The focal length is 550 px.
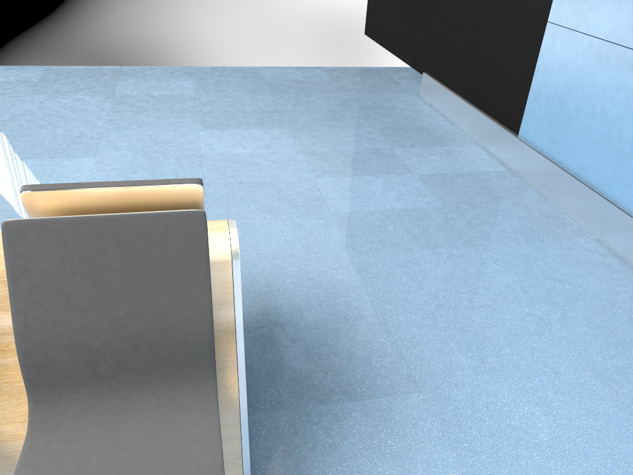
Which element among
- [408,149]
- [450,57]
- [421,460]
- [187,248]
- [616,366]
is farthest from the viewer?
[450,57]

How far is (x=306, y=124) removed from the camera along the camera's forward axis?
4.71 metres

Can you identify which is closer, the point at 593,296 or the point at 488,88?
the point at 593,296

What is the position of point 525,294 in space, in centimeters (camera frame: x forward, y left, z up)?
(273, -104, -28)

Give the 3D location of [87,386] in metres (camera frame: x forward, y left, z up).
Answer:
(1.47, 0.61, -0.40)

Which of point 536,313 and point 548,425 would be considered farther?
point 536,313

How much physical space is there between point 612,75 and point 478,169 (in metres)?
1.15

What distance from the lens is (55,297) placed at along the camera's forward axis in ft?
4.52

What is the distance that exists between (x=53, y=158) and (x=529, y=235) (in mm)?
3182

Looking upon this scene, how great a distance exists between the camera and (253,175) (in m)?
3.75

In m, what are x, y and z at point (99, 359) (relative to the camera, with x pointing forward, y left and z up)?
(1.44, 0.57, -0.32)

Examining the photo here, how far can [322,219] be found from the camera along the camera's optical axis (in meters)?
3.28

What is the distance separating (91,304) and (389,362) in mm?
1274

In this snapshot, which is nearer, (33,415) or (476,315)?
(33,415)

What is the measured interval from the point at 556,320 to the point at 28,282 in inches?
87.3

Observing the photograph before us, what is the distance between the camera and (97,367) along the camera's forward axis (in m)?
1.45

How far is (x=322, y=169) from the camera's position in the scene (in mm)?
3902

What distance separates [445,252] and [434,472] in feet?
4.70

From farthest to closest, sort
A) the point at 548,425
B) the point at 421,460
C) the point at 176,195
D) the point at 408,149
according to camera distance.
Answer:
the point at 408,149
the point at 548,425
the point at 421,460
the point at 176,195

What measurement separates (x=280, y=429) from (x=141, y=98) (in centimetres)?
398

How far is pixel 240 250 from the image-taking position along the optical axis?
293 cm

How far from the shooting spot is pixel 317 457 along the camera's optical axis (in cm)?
185

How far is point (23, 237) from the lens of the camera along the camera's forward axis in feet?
4.40
